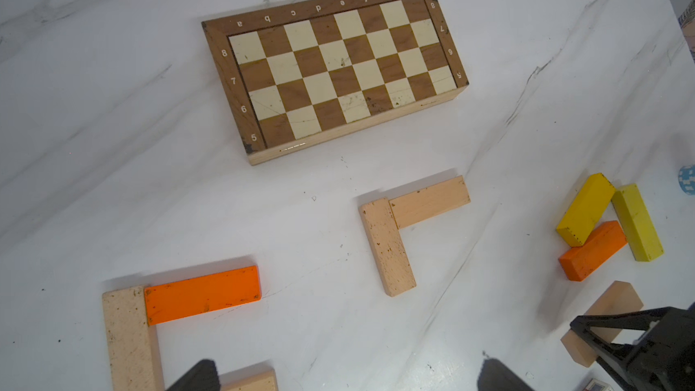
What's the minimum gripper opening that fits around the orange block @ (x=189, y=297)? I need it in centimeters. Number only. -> 2.9
